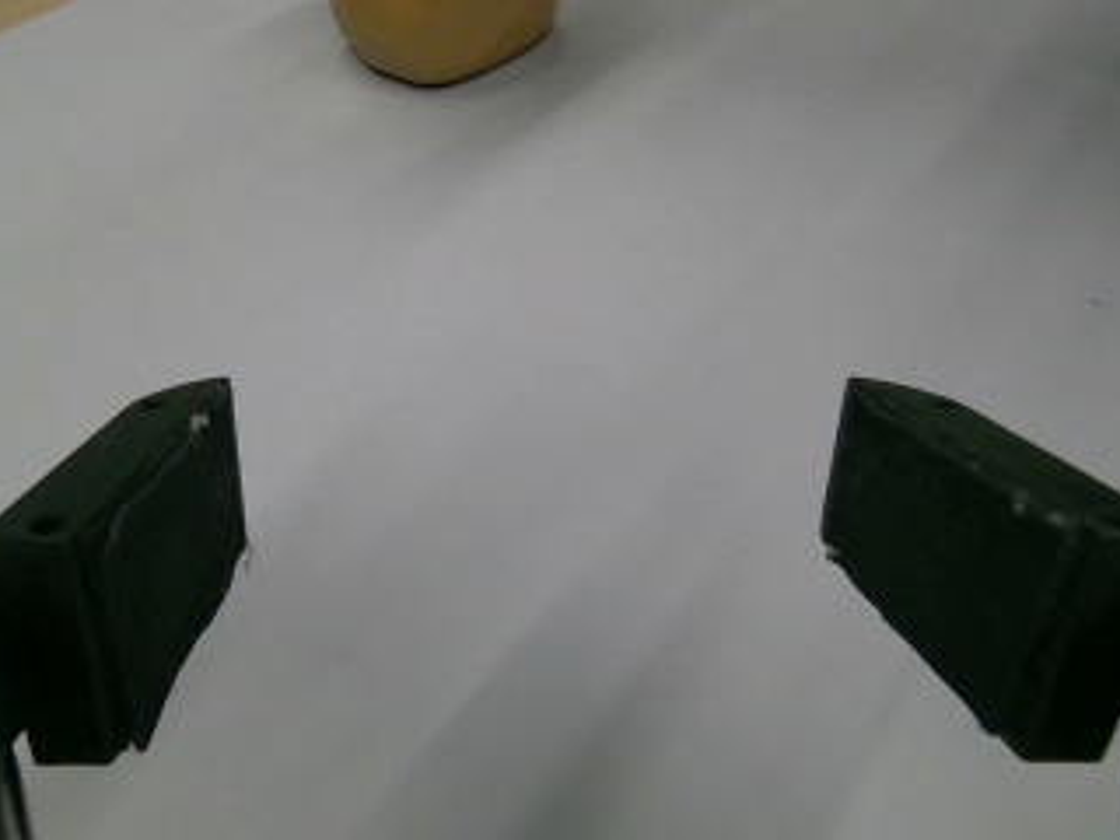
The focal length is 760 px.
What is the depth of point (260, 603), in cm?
15.6
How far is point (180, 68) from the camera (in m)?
0.284
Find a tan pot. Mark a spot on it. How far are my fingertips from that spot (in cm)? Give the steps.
Where the fingertips would meet: pixel (551, 433), depth ≈ 11.2 cm
Tan pot: pixel (428, 43), depth ≈ 25.3 cm
Forward = object depth - fingertip depth = 25.3 - 11.2 = 14.1 cm
Right of the fingertips ≈ -2.8 cm
Down from the fingertips ≈ -12.8 cm
Distance = √(forward² + right² + down²) = √(14.1² + (-2.8)² + (-12.8)²) = 19.2 cm
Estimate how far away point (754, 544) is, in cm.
16.1
